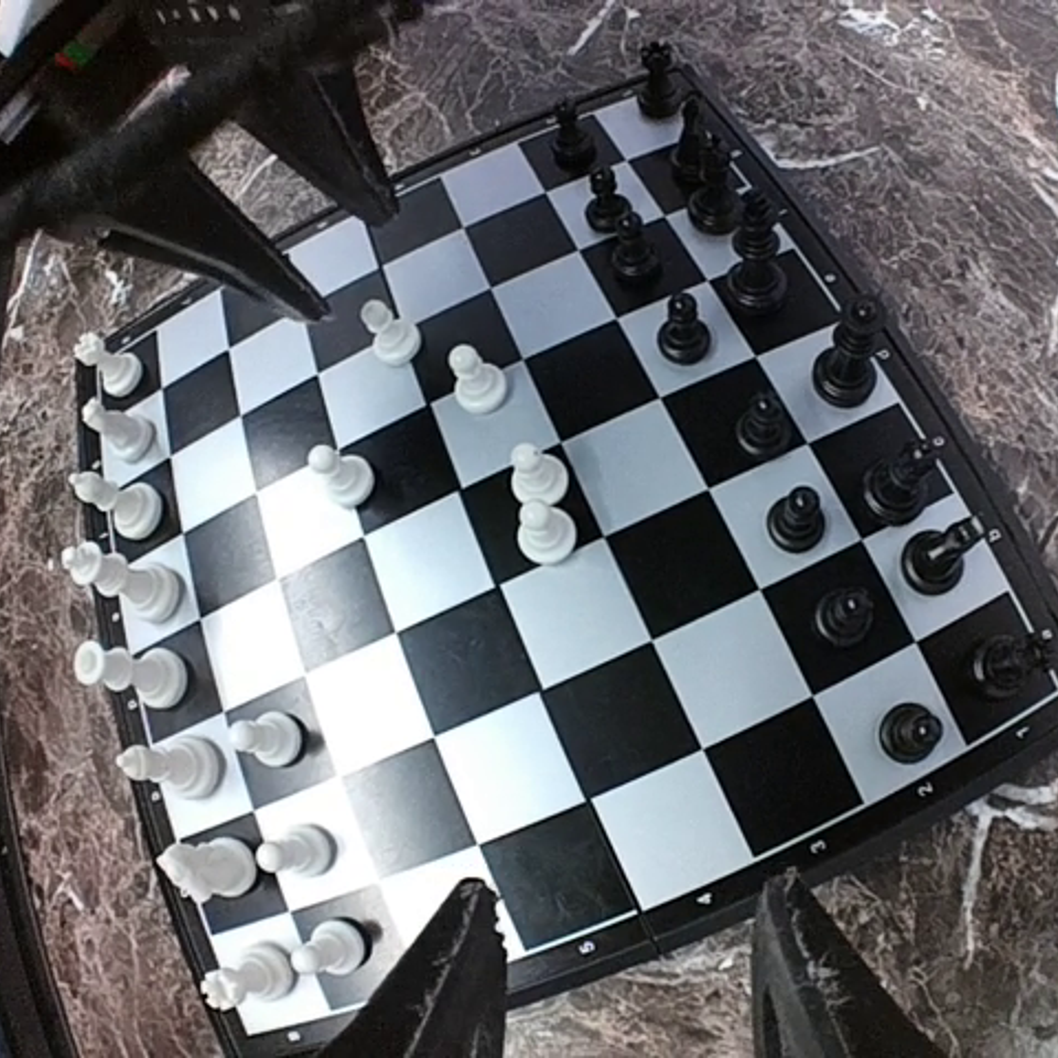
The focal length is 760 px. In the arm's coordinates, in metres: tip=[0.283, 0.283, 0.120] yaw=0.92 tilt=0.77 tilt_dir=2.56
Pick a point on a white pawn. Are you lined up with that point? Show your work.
White pawn: at (481, 386)
Spot straight below the gripper: (658, 851)
Error right in the image ≈ -0.048 m
Error up in the image ≈ 0.129 m
Image right, in the arm's axes = (cos(yaw), sin(yaw)) = (cos(0.92), sin(0.92)) = (0.606, 0.796)
Image up, in the arm's axes = (-sin(yaw), cos(yaw)) = (-0.796, 0.606)
Move = error right × image right + error up × image up = -0.048 × (0.606, 0.796) + 0.129 × (-0.796, 0.606) = (-0.132, 0.040) m
New position = tip + move = (0.283, 0.283) + (-0.132, 0.040) = (0.151, 0.323) m
Distance to move = √((-0.132)² + 0.040²) = 0.138 m
Lined up (within 0.02 m)? 0.138 ≥ 0.02, so no
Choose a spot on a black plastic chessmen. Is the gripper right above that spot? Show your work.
Black plastic chessmen: at (845, 373)
Spot straight below the gripper: (658, 851)
Error right in the image ≈ 0.056 m
Error up in the image ≈ 0.126 m
Image right, in the arm's axes = (cos(yaw), sin(yaw)) = (cos(0.92), sin(0.92)) = (0.606, 0.796)
Image up, in the arm's axes = (-sin(yaw), cos(yaw)) = (-0.796, 0.606)
Move = error right × image right + error up × image up = 0.056 × (0.606, 0.796) + 0.126 × (-0.796, 0.606) = (-0.066, 0.121) m
New position = tip + move = (0.283, 0.283) + (-0.066, 0.121) = (0.217, 0.404) m
Distance to move = √((-0.066)² + 0.121²) = 0.138 m
Lined up (within 0.02 m)? 0.138 ≥ 0.02, so no
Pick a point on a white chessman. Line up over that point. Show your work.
White chessman: at (148, 589)
Spot straight below the gripper: (658, 851)
Error right in the image ≈ -0.158 m
Error up in the image ≈ 0.068 m
Image right, in the arm's axes = (cos(yaw), sin(yaw)) = (cos(0.92), sin(0.92)) = (0.606, 0.796)
Image up, in the arm's axes = (-sin(yaw), cos(yaw)) = (-0.796, 0.606)
Move = error right × image right + error up × image up = -0.158 × (0.606, 0.796) + 0.068 × (-0.796, 0.606) = (-0.150, -0.085) m
New position = tip + move = (0.283, 0.283) + (-0.150, -0.085) = (0.133, 0.198) m
Distance to move = √((-0.150)² + (-0.085)²) = 0.172 m
Lined up already (within 0.02 m)? 0.172 ≥ 0.02, so no
